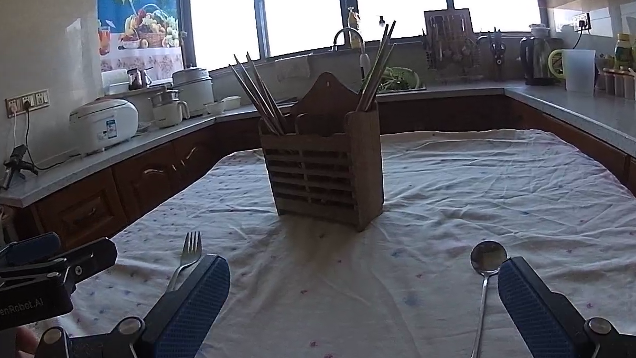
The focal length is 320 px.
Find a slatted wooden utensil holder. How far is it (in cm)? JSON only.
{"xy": [324, 169], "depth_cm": 38.7}
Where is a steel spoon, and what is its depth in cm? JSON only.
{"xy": [487, 256], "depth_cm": 27.6}
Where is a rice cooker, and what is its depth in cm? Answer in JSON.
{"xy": [103, 124], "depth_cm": 106.8}
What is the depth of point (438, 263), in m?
0.300
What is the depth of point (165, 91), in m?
1.494
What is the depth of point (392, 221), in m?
0.399
